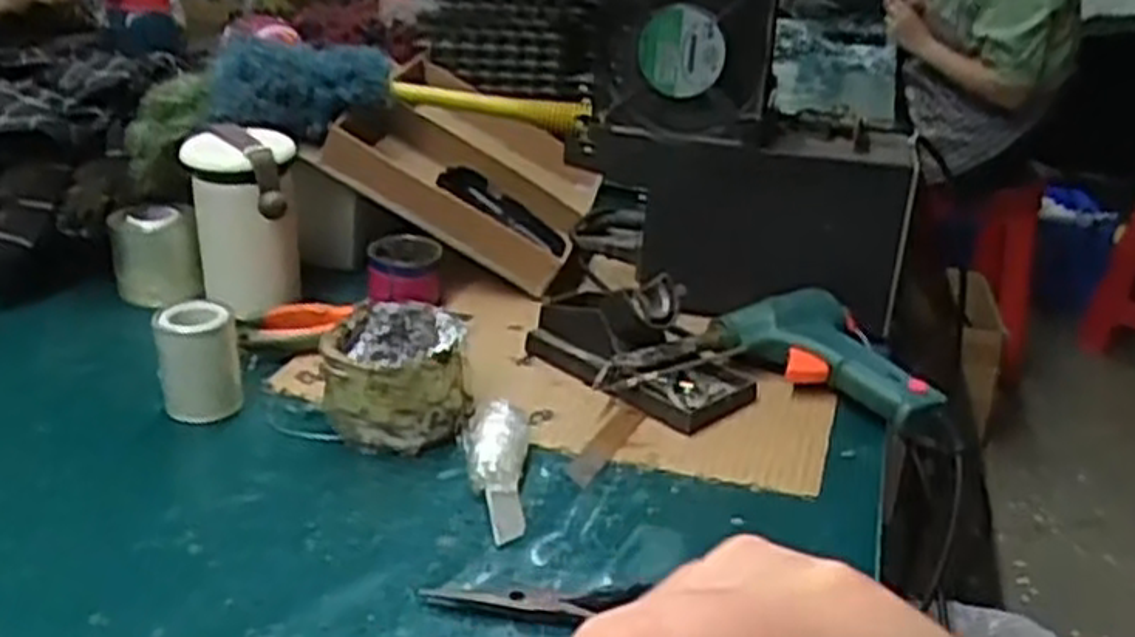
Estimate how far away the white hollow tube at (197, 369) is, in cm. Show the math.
Opposite edges: (197, 299), (197, 424)
Physical span ≈ 7.8 cm
Apparent span = 424 - 299 = 125 px
Focal length ≈ 1040 px
Distance from the camera = focal length · physical span / apparent span = 1040 · 7.8 / 125 = 64.9 cm
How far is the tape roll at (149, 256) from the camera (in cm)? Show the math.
Opposite edges: (146, 204), (161, 308)
Physical span ≈ 8.2 cm
Apparent span = √((161 - 146)² + (308 - 204)²) = 105 px
Distance from the camera = focal length · physical span / apparent span = 1040 · 8.2 / 105 = 81.2 cm
